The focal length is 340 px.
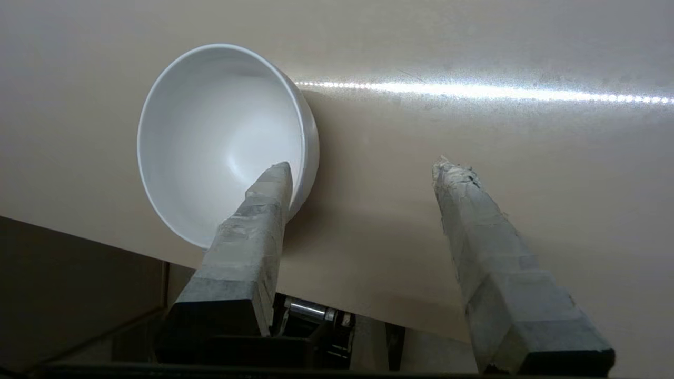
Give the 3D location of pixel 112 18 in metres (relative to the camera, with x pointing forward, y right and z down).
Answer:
(0.291, -0.197, -0.148)

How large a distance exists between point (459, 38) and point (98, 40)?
306mm

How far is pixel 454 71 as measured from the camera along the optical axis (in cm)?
20.7

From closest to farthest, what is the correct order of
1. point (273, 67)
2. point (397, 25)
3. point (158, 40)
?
point (273, 67)
point (397, 25)
point (158, 40)

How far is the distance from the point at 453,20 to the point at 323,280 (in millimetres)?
192

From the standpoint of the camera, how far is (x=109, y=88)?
0.299 meters

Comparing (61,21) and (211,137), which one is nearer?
(211,137)

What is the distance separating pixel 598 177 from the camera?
0.187 meters

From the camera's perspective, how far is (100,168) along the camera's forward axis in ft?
1.016

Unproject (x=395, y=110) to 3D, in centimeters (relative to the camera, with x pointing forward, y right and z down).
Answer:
(22.0, 3.7, -5.1)

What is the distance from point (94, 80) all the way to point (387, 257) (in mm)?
302

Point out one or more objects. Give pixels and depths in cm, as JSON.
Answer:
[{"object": "dish", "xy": [210, 142], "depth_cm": 24.0}]

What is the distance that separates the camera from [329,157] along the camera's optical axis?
0.238 meters

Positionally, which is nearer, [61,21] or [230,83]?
[230,83]

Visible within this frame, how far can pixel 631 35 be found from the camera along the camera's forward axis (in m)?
0.179

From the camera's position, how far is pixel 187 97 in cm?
22.0

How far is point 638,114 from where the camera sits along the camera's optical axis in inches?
7.05

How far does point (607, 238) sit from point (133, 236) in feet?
1.165
